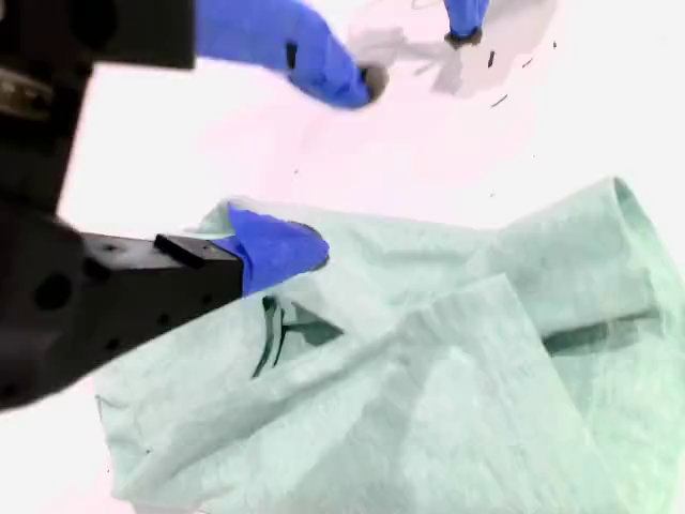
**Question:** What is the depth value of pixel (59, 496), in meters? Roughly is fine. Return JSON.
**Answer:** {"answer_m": 0.19}

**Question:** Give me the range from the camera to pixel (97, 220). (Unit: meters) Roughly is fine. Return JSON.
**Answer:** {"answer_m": 0.31}

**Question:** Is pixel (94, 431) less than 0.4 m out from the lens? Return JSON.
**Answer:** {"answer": true}

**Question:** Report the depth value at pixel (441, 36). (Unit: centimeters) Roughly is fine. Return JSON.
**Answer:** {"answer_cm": 22}

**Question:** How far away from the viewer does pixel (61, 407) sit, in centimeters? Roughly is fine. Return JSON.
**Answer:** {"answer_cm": 22}

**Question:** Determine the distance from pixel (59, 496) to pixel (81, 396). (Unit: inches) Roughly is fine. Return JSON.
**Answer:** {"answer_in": 2}

